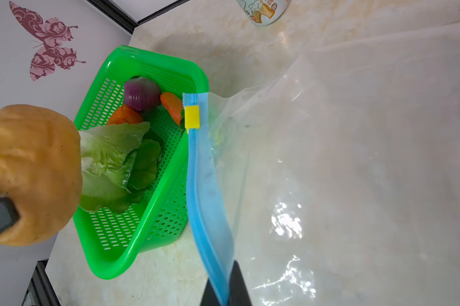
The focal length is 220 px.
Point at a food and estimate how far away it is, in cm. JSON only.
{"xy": [24, 158], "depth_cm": 14.0}
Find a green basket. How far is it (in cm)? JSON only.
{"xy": [113, 235], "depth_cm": 31.6}
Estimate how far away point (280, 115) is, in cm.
28.4
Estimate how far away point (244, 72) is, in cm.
34.5
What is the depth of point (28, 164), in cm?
14.0
